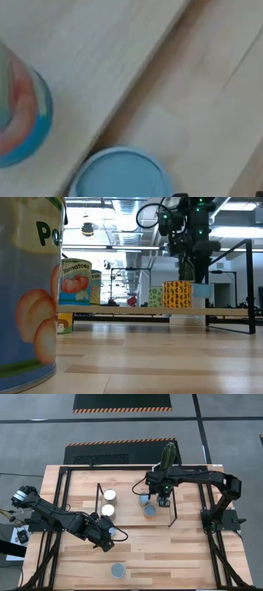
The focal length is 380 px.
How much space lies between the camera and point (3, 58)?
6.73 inches

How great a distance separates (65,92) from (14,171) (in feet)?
0.182

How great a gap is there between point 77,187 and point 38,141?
39mm

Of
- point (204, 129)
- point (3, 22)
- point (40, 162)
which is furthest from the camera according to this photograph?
point (204, 129)

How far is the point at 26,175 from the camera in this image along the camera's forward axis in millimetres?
230

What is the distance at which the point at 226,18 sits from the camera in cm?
29.3

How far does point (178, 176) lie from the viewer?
0.267m

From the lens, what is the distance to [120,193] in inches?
9.57

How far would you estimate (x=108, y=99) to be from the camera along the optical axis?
0.237 meters

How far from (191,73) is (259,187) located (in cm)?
9.8

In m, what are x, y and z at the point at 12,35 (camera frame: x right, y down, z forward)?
(-0.071, -0.037, 0.251)

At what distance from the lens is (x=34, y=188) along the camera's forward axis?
0.747 feet

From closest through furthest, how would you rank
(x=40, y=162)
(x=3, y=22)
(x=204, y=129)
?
(x=40, y=162), (x=3, y=22), (x=204, y=129)

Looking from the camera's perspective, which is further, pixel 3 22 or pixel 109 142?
pixel 109 142

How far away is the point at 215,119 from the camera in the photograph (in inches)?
10.84

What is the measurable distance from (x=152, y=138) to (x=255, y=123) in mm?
77

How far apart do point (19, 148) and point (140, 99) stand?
0.102m

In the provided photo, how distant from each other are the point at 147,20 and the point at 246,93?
3.63 inches

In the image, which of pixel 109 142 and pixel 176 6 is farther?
pixel 109 142

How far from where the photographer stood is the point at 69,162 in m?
0.230

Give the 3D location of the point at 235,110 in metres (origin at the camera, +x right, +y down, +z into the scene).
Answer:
(0.077, 0.009, 0.276)

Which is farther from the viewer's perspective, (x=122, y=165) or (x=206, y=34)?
(x=206, y=34)

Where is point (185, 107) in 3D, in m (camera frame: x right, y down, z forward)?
(0.041, 0.007, 0.279)
